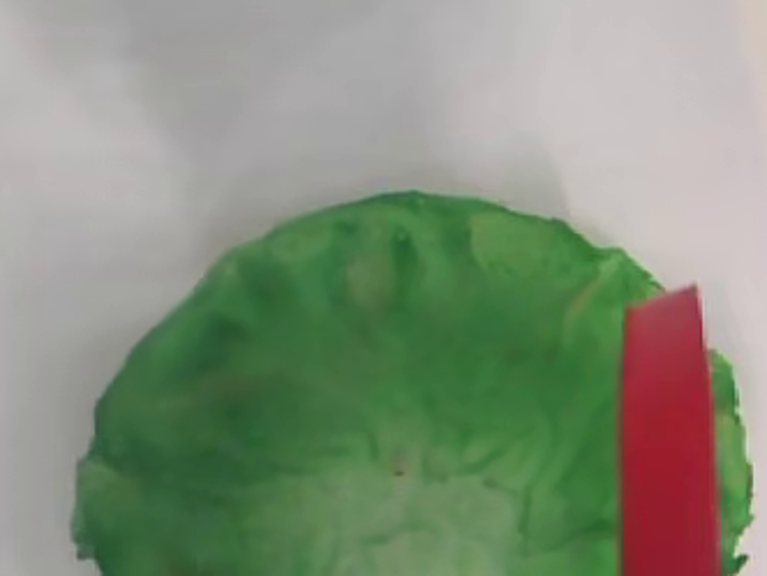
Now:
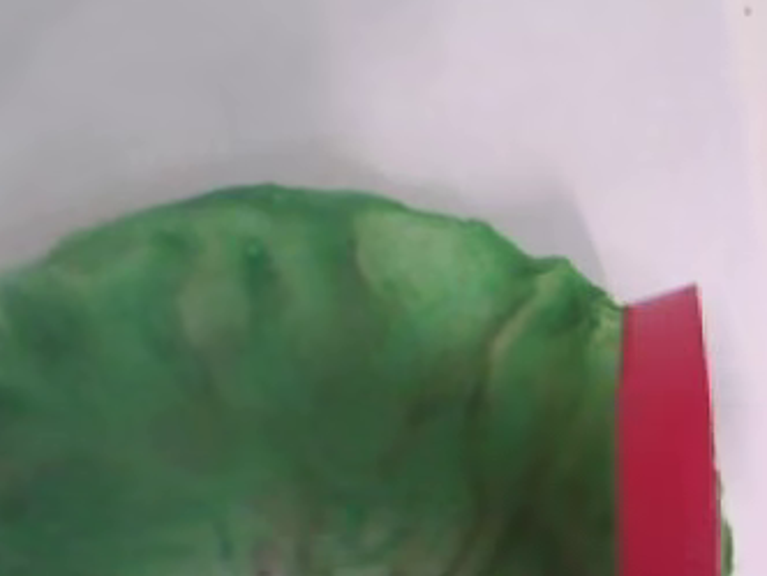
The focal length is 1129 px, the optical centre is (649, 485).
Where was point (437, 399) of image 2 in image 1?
[526, 350]
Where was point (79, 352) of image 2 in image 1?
[283, 303]
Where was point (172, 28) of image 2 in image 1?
[350, 84]
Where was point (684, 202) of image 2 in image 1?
[723, 214]
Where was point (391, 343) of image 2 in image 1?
[494, 307]
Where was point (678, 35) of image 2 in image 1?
[718, 87]
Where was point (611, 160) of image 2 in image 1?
[664, 181]
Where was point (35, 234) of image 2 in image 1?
[251, 227]
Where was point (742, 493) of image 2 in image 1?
out of view
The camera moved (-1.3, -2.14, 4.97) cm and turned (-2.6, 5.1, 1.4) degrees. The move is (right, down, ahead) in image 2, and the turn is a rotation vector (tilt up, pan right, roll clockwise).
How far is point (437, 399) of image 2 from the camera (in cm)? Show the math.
In image 1: (526, 350)
Lens distortion: small
Without the rotation = (526, 350) rotated by (2.6, -5.1, -1.4) degrees = (418, 300)
Parallax in y = 300 - 399 = -99 px
Pixels from centre = 300 - 485 = -185 px
Depth = (focal length × move down - pixels from centre × move ahead) / parallax = (1129 × (-2.14) - (-185) × 4.97) / (-99) = (-2416.06 - (-919.45)) / (-99) = -1496.61 / (-99) = 15.1 cm
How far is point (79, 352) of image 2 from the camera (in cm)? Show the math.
In image 1: (283, 303)
Lens distortion: small
Without the rotation = (283, 303) rotated by (2.6, -5.1, -1.4) degrees = (159, 253)
Parallax in y = 253 - 352 = -99 px
Pixels from centre = 253 - 485 = -232 px
Depth = (focal length × move down - pixels from centre × move ahead) / parallax = (1129 × (-2.14) - (-232) × 4.97) / (-99) = (-2416.06 - (-1153.04)) / (-99) = -1263.02 / (-99) = 12.8 cm
